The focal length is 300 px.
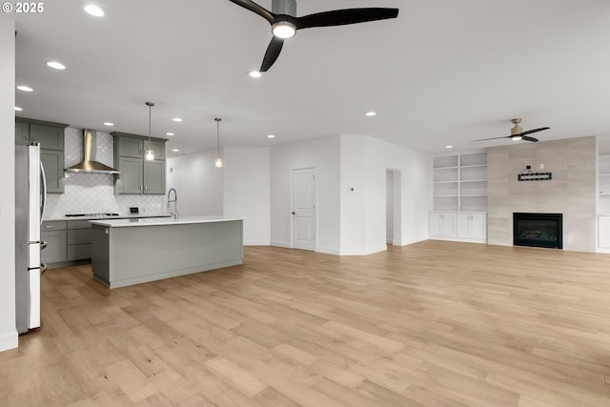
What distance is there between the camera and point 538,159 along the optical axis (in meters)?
7.81

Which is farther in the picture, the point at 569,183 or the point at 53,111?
the point at 569,183

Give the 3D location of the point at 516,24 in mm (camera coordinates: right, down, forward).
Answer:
(1832, -1555, 2564)

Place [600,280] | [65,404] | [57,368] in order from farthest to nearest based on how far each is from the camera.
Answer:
[600,280]
[57,368]
[65,404]

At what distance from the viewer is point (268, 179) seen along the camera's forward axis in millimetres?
8383

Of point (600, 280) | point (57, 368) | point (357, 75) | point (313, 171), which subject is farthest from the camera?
point (313, 171)

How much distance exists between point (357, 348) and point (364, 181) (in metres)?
4.86

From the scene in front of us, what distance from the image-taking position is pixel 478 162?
30.1ft

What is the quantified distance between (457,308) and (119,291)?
437cm

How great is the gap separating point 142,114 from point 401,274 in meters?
5.28

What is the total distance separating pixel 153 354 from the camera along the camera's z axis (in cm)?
238

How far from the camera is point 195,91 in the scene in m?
4.17

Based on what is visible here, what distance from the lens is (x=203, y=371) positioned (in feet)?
7.02

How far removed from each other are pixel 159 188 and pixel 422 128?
6.22 m

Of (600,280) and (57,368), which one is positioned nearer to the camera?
(57,368)

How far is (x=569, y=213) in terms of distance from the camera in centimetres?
746

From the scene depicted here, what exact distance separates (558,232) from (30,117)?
471 inches

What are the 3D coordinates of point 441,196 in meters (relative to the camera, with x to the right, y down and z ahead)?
(4.54, -0.22, 9.80)

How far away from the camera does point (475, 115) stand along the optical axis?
17.5 feet

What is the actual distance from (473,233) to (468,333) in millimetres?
7003

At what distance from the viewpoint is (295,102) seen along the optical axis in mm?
4621

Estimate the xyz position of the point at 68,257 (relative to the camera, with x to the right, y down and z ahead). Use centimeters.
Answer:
(-446, 102, 557)

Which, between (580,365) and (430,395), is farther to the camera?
(580,365)
